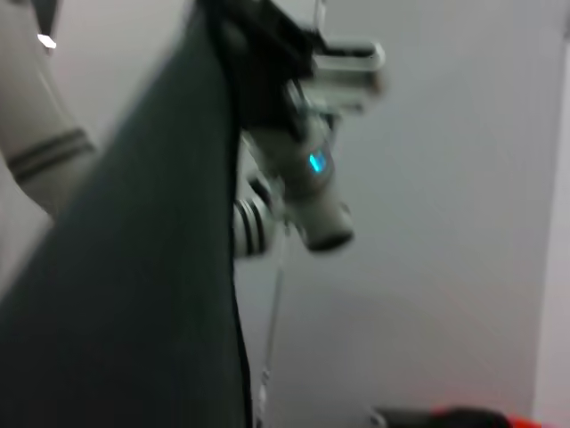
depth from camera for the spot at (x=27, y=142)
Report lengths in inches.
17.1

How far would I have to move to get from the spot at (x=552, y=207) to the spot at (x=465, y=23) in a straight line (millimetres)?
310

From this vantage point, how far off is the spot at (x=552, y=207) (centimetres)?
82.1

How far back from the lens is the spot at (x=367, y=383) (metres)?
0.739

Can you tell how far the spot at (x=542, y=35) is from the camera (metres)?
0.858

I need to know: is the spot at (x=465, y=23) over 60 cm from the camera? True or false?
true

